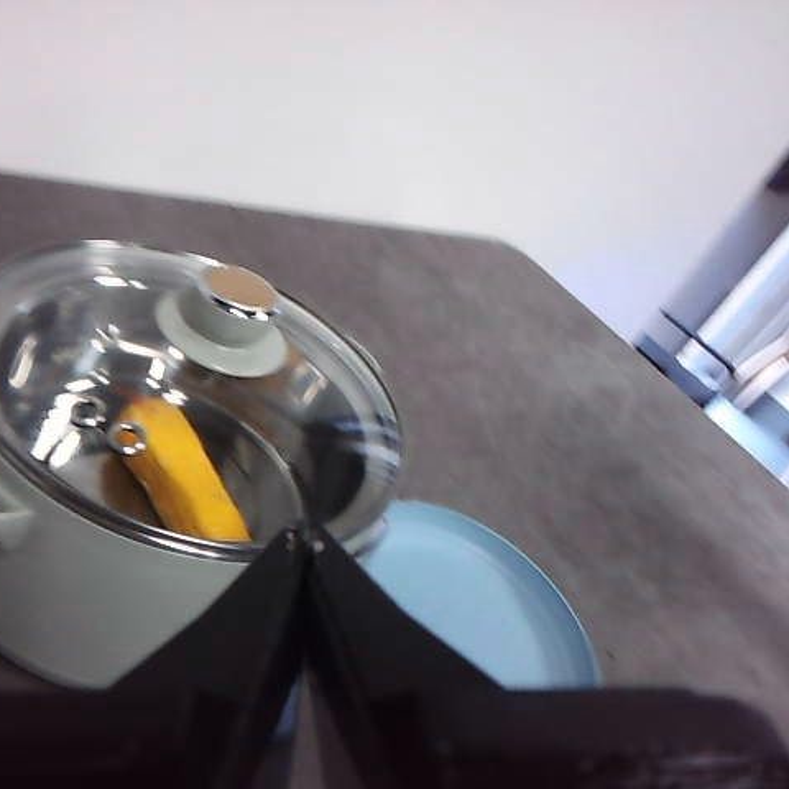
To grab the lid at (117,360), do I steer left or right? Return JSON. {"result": "left"}
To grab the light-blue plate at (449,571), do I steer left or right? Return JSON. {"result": "right"}
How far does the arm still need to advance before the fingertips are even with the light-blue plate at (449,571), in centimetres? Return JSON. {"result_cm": 35.3}
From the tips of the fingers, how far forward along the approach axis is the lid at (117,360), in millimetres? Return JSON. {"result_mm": 322}
